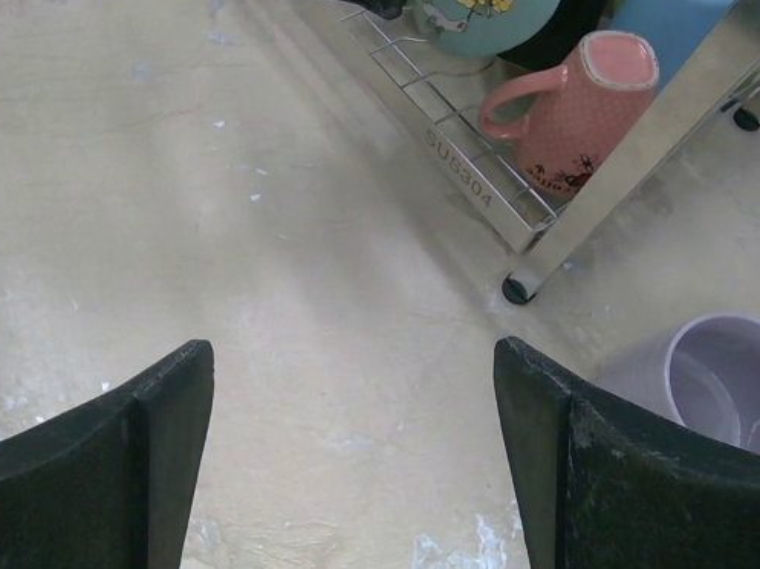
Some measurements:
(1) Is the handle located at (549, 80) less or more of a hazard to an arm working on the right side of the view than to one on the left?
Solution: more
(2) Would an arrow drawn from the gripper pointing away from the handle aim to the left or right?
Solution: left
(3) Would the pink mug sit on the left once the photo is rotated through 180 degrees?
Solution: yes
(4) Which direction of camera yaw, right or left, would bring the pink mug closer to the middle of the image?
Solution: right
